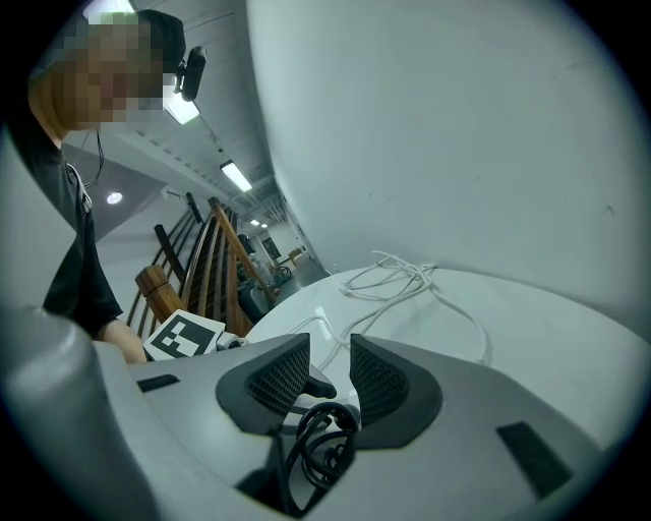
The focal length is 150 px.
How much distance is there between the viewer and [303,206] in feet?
5.425

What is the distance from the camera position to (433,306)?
23.3 cm

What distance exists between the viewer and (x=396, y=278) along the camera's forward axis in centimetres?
37.7

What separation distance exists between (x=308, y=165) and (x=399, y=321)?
0.906 m

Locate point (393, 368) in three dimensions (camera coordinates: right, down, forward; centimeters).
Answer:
(3.3, 5.4, 6.2)

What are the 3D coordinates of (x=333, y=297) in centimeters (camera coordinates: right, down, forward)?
(2.4, 11.8, 45.5)

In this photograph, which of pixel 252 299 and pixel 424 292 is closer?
pixel 424 292

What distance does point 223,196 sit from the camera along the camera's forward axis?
2608mm

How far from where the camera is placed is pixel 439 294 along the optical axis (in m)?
0.243

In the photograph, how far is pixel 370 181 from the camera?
0.419m

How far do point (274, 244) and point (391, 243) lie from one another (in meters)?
3.792

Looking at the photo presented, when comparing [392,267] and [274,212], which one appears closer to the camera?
[392,267]

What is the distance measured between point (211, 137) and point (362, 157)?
2147 mm

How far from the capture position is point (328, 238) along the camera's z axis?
1379 millimetres

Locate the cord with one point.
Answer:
[319, 446]

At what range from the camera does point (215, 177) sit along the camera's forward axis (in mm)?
2131

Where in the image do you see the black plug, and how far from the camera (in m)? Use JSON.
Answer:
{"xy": [315, 387], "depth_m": 0.143}

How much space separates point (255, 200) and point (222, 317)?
3.089m

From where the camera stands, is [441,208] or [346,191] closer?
[441,208]
